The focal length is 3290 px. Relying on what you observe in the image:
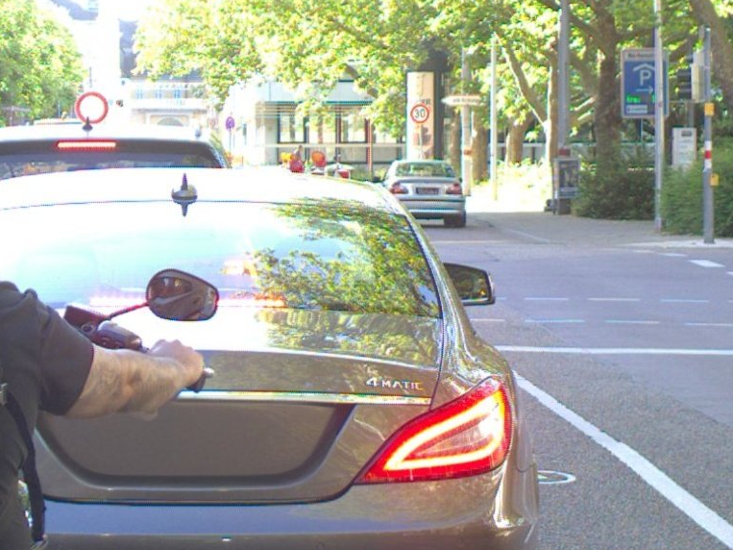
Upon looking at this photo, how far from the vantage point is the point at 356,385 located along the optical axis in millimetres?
8048

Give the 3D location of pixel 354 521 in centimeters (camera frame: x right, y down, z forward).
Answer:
(-3, 59, 797)

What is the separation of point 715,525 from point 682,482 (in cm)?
165

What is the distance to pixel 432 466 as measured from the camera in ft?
26.1

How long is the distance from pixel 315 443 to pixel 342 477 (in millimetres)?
110

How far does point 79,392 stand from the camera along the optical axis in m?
5.17

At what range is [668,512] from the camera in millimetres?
13850

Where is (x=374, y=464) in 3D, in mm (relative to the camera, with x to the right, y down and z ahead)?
(19, 451, 7915)

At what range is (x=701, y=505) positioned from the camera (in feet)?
46.6

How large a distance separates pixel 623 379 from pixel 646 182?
49816 mm

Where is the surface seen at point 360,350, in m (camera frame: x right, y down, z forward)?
(-0.01, 0.18, 8.15)

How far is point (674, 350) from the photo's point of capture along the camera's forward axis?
25.0 m

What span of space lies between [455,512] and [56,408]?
3005 millimetres

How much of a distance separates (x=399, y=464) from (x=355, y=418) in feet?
0.58

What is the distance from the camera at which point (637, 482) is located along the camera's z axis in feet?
49.6

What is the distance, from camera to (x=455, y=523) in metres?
8.00

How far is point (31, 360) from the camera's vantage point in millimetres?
5079
